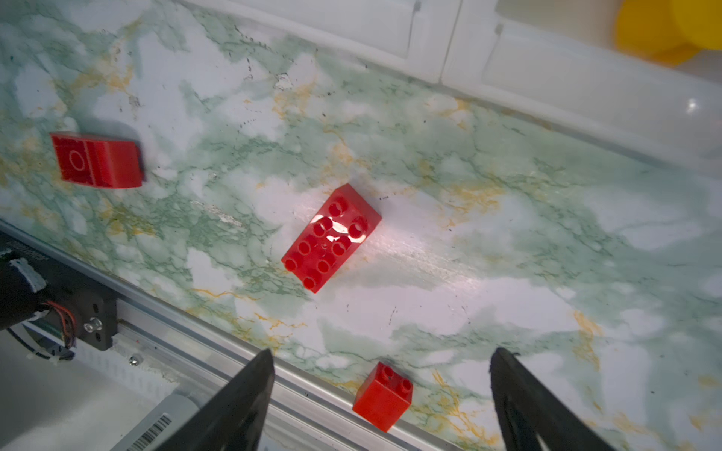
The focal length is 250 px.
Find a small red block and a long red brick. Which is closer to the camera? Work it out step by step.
Small red block: at (382, 397), depth ≈ 18.4 cm
Long red brick: at (331, 243), depth ≈ 15.6 cm
Depths: 15.6 < 18.4
Closer to the camera: long red brick
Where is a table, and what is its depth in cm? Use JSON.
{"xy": [508, 254], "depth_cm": 15.3}
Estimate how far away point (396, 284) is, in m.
0.17
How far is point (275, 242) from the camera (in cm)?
18.8
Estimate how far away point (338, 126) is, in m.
0.15
